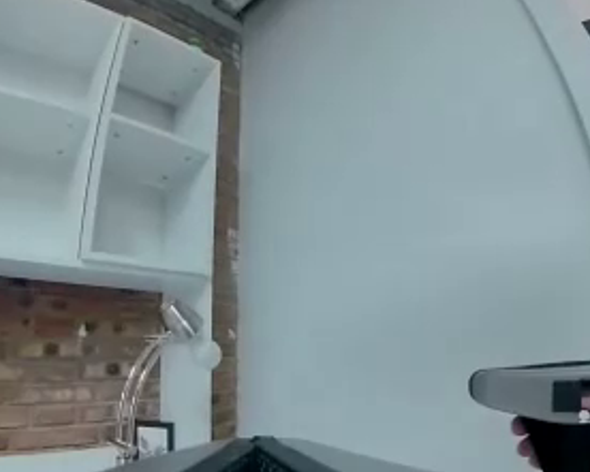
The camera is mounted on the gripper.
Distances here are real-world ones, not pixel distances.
The segment joining the spot at column 43, row 233 and the spot at column 137, row 73 has a length of 53 cm.
Looking through the camera, the spot at column 43, row 233 is about 64 cm away.
The estimated depth of the spot at column 165, row 165 from the camera is 79 cm.
The camera is separated from the spot at column 187, row 35 by 122 cm.
The distance from the camera to the spot at column 137, row 73 is 83 cm.
